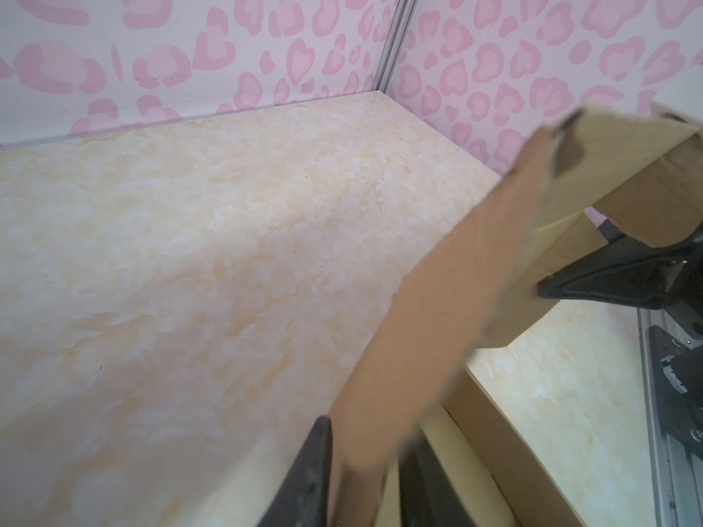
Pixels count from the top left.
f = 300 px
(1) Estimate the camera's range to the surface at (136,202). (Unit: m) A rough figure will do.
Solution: 0.33 metres
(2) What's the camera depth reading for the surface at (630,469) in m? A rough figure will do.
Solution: 0.30 metres
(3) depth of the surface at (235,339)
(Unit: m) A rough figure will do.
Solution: 0.27 metres
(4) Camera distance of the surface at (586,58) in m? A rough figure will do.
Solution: 0.56 metres
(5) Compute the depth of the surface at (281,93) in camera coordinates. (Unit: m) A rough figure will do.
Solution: 0.58 metres
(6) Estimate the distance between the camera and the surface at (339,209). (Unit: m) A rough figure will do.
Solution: 0.42 metres
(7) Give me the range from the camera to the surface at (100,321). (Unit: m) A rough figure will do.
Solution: 0.25 metres
